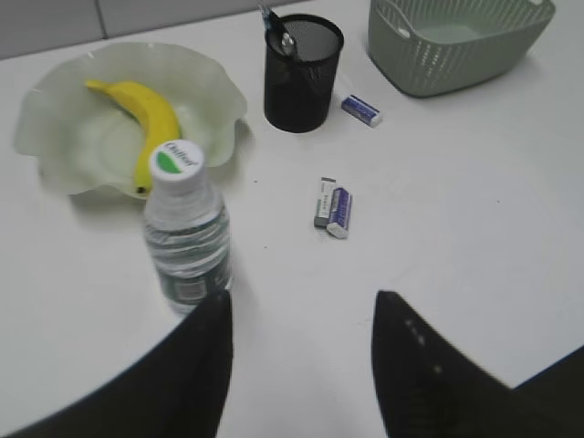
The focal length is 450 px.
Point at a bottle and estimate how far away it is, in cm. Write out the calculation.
Position in the image: (185, 213)
Edge pixels: (145, 238), (225, 210)
Span in the image = sqrt((225 - 145)^2 + (238 - 210)^2) = 85 px
Actual span ≈ 5.4 cm
Distance from the camera = focal length * actual span / span in the image = 450 * 5.4 / 85 = 28.6 cm
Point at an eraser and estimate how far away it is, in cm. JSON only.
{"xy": [338, 225], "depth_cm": 42.4}
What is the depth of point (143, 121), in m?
0.47
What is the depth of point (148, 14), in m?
0.59
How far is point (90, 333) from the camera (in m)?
0.36
